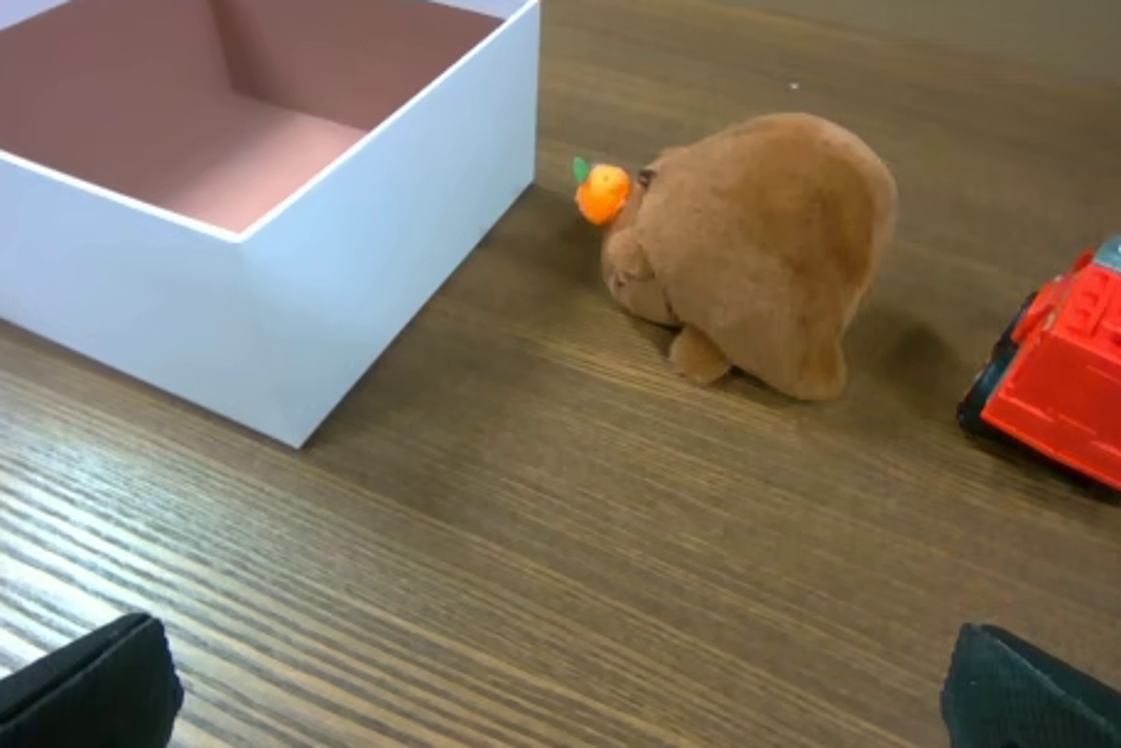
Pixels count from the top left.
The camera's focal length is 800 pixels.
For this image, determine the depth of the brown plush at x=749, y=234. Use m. 0.268 m.
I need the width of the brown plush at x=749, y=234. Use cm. 9.3 cm.
